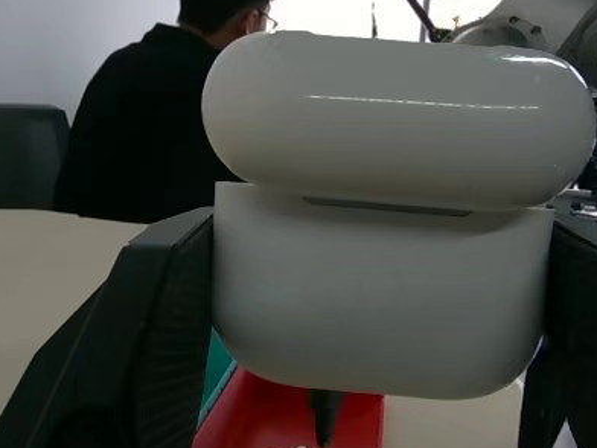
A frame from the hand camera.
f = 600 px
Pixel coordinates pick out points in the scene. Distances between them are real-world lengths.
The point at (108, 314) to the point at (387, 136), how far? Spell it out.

Four centimetres.

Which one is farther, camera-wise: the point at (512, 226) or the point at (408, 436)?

The point at (408, 436).

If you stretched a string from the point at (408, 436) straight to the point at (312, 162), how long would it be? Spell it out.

Thirty-three centimetres.

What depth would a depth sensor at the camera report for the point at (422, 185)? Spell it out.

Eight centimetres.

